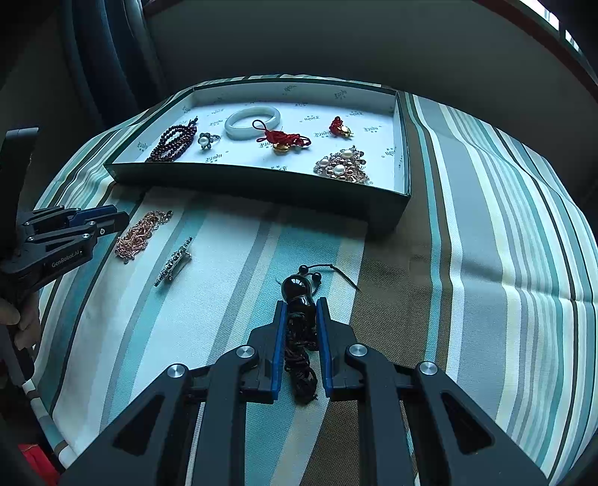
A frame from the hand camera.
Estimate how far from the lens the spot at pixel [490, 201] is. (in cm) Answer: 17.3 cm.
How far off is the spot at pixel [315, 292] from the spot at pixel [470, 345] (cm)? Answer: 11.2 cm.
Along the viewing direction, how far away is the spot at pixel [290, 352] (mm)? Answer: 107 mm.
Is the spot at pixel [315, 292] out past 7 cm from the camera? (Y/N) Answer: Y.
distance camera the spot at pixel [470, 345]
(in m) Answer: 0.110 m.
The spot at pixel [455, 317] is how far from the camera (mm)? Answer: 121 mm.
